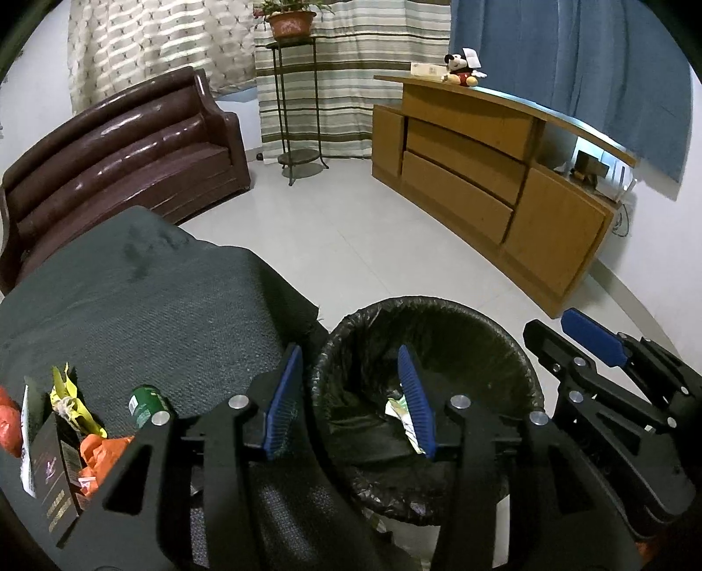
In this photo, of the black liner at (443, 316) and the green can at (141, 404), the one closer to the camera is the green can.
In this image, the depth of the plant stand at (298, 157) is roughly 161.3 cm.
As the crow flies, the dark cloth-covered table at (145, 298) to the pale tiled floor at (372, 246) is 101.5 cm.
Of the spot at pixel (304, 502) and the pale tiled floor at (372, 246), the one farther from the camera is the pale tiled floor at (372, 246).
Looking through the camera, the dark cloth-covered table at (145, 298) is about 16.9 cm away.
